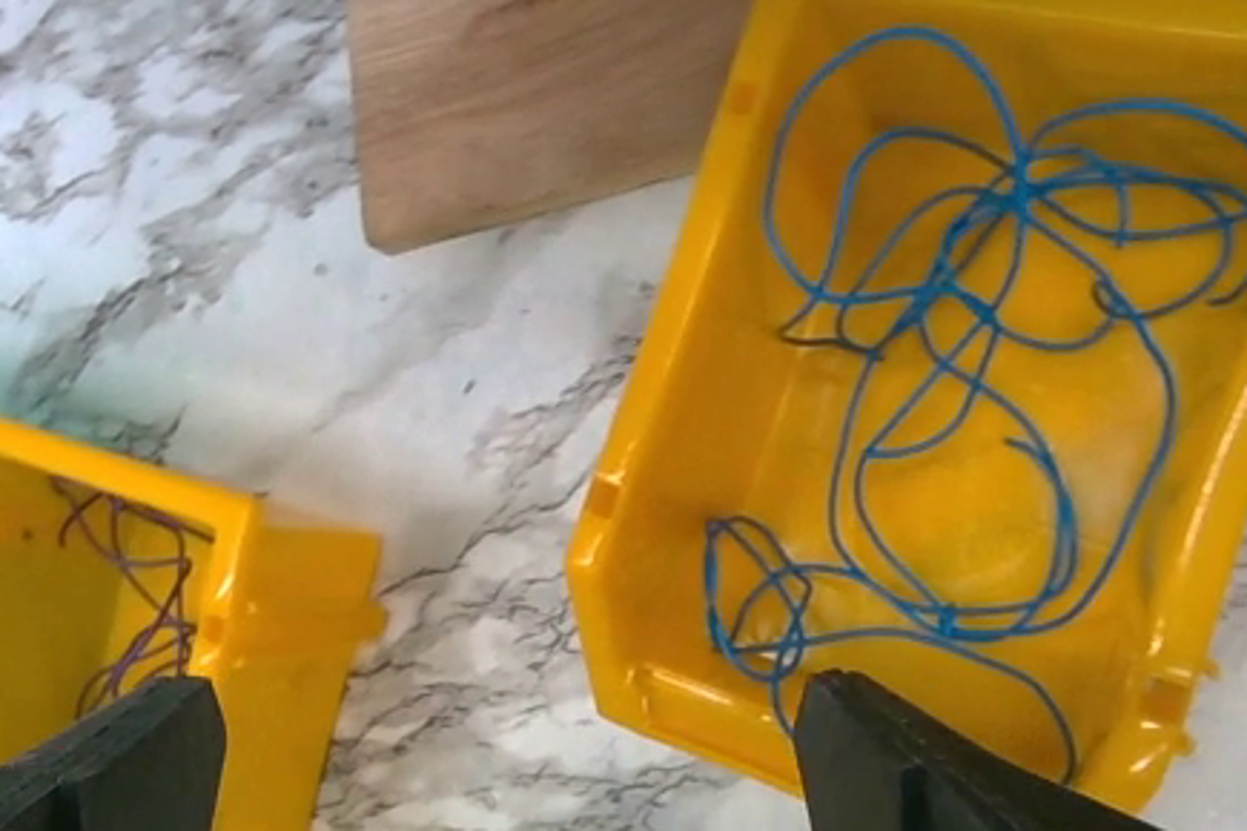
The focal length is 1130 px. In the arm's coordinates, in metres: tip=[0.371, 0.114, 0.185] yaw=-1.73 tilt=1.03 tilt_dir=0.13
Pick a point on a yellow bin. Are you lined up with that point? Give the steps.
Yellow bin: at (18, 608)
Spot straight below the gripper: (768, 677)
Offset right in the picture ≈ -0.241 m
Offset up in the picture ≈ 0.023 m
Picture right, in the arm's axes = (cos(yaw), sin(yaw)) = (cos(-1.73), sin(-1.73)) = (-0.159, -0.987)
Picture up, in the arm's axes = (-sin(yaw), cos(yaw)) = (0.987, -0.159)
Move = offset right · picture right + offset up · picture up = -0.241 · (-0.159, -0.987) + 0.023 · (0.987, -0.159) = (0.061, 0.234) m
Target = tip + move = (0.371, 0.114) + (0.061, 0.234) = (0.432, 0.348) m
Length of the move = √(0.061² + 0.234²) = 0.242 m
Lined up (within 0.02 m)? 0.242 ≥ 0.02, so no
